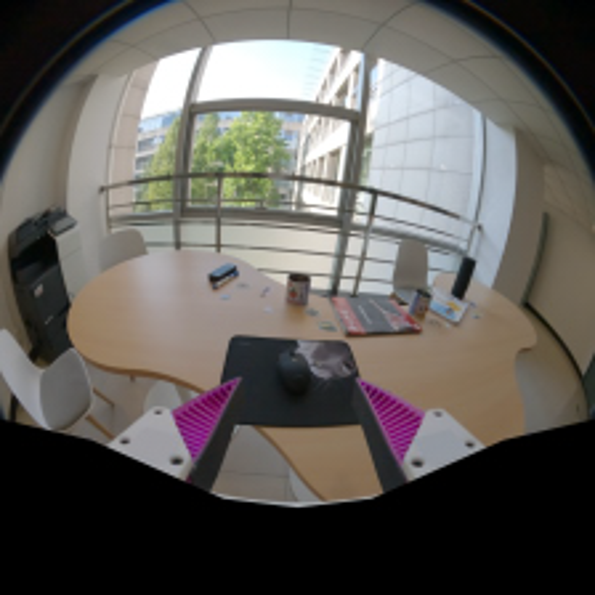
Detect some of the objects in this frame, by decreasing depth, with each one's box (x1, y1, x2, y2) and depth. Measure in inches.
white chair: [393, 239, 428, 303], 66.4 in
white chair: [98, 228, 146, 271], 44.8 in
white chair: [143, 380, 197, 412], 43.8 in
black bottle: [452, 255, 475, 300], 36.0 in
mug: [409, 290, 430, 319], 28.5 in
red and black magazine: [332, 295, 422, 335], 28.3 in
mug: [287, 274, 311, 305], 27.4 in
black mouse pad: [220, 335, 359, 428], 19.6 in
black computer mouse: [276, 351, 311, 396], 17.6 in

